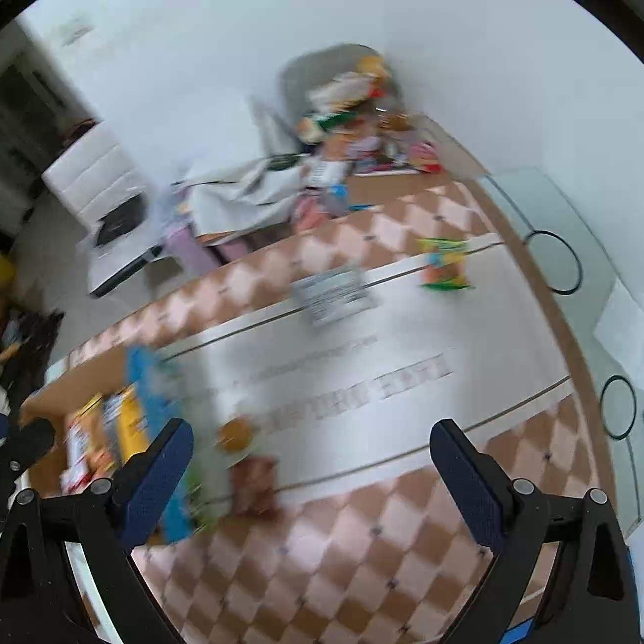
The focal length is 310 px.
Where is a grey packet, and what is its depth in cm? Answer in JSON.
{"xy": [335, 295], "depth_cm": 40.4}
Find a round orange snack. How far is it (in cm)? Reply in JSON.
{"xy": [235, 433], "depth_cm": 36.0}
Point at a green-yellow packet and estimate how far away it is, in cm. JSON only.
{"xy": [446, 265], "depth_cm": 37.3}
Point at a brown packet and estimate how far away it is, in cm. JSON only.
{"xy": [255, 482], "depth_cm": 33.6}
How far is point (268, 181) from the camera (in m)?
0.87
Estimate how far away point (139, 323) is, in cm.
47.0
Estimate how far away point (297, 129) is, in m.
0.83
